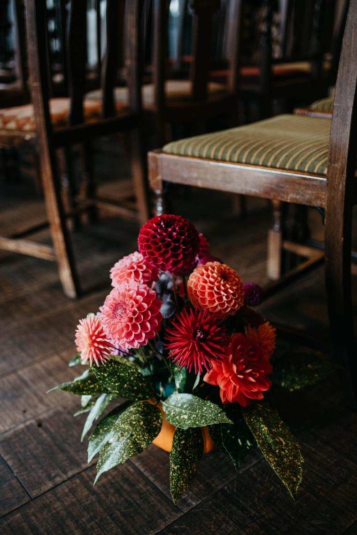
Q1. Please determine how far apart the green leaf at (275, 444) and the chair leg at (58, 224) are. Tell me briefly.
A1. Close to 88 centimeters.

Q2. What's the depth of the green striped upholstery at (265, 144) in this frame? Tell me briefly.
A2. 142 centimeters.

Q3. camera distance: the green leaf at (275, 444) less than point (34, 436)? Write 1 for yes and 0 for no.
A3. 1

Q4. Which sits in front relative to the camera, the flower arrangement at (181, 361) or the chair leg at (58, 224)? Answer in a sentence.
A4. The flower arrangement is nearer the lens.

